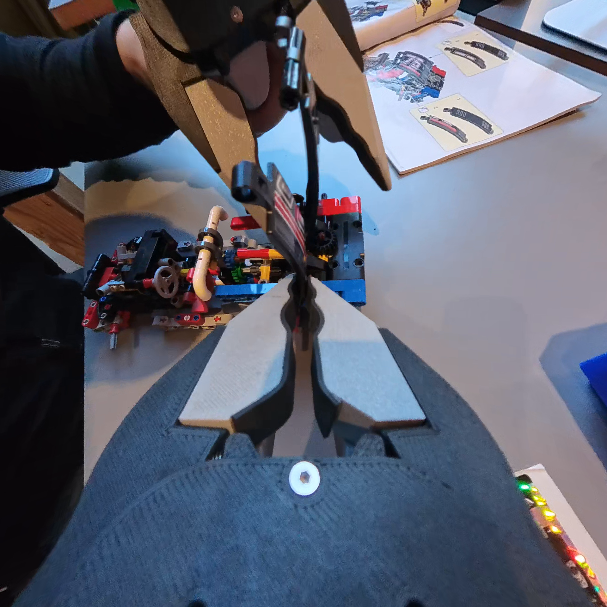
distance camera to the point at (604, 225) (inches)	8
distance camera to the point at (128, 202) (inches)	13
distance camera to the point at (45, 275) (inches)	12
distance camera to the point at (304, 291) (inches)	5
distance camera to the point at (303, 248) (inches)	5
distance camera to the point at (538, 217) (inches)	8
